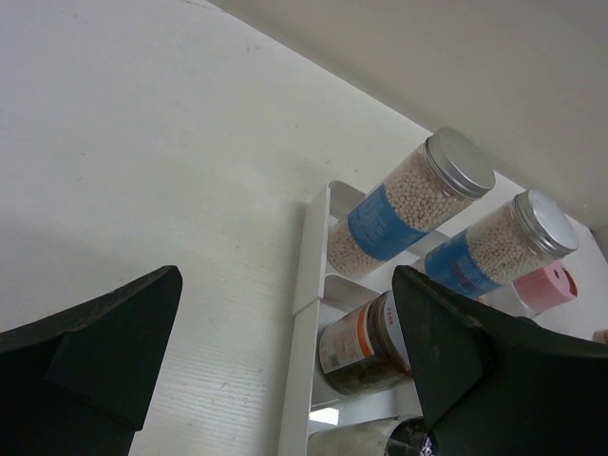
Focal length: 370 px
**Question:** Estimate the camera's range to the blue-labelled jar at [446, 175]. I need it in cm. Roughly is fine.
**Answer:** around 25 cm

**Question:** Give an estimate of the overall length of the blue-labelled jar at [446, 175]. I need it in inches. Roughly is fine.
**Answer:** around 6 in

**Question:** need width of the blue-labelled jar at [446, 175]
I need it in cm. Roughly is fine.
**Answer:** around 5 cm

